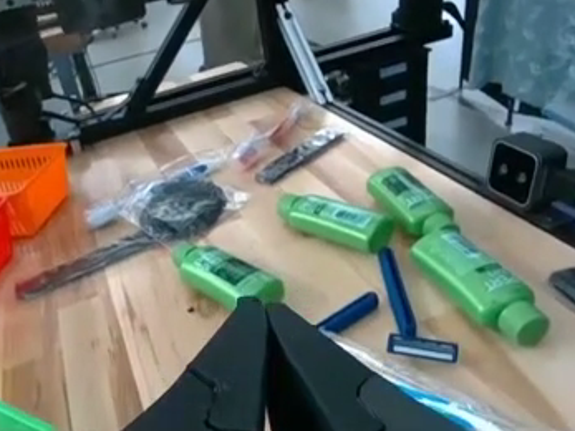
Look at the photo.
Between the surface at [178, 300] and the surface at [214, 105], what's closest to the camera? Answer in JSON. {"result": "surface at [178, 300]"}
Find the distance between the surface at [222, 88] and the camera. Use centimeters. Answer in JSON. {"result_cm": 78.8}
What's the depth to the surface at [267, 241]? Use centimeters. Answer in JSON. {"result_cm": 46.4}
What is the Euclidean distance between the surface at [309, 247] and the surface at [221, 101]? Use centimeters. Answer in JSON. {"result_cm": 40.3}
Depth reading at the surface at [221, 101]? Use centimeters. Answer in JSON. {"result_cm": 78.5}
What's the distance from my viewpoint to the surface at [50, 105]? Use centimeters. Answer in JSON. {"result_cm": 75.0}
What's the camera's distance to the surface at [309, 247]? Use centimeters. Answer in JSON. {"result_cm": 44.9}
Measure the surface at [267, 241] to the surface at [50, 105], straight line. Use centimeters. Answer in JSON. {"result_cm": 47.1}
